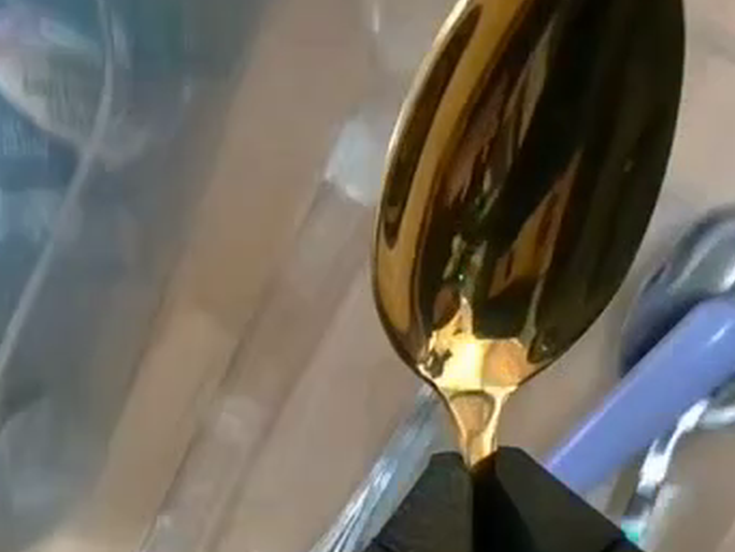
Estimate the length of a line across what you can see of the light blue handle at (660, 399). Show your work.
Actual size ~ 1.7 cm
Edges: (632, 368), (678, 419)
Size in pixels = sqrt((678 - 632)**2 + (419 - 368)**2) = 69 px
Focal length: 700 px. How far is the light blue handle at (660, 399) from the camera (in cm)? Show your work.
Depth = focal length * actual size / size in pixels = 700 * 1.7 / 69 = 17.2 cm
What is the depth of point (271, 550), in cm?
20.9
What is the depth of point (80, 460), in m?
0.21
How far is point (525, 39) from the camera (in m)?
0.09
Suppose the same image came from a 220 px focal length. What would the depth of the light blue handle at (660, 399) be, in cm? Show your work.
Depth = focal length * actual size / size in pixels = 220 * 1.7 / 69 = 5.4 cm
